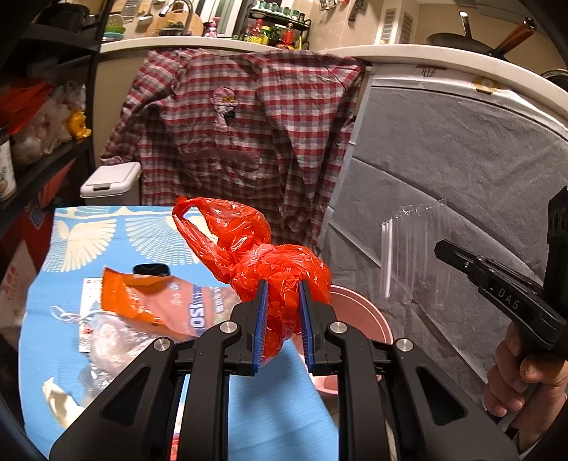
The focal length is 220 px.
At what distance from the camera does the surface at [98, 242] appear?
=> I'd say 33.8 cm.
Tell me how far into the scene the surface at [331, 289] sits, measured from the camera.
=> Close to 47.7 cm.
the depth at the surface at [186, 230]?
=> Approximately 15.7 cm.
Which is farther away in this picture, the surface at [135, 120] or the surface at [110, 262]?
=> The surface at [135, 120], by depth.
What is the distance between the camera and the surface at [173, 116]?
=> Looks like 60.4 cm.
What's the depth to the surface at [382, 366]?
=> Roughly 6.1 cm.
